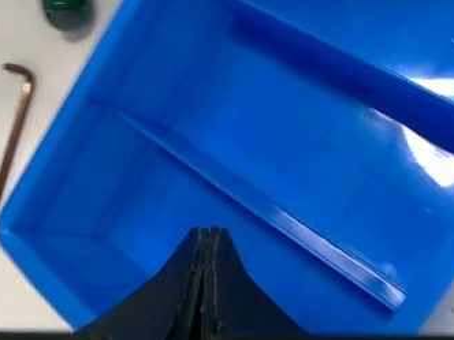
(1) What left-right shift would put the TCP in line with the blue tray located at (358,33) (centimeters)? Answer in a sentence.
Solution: It's 7.5 cm right.
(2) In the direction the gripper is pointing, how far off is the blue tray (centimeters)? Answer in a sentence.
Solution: The blue tray is 16.9 cm ahead.
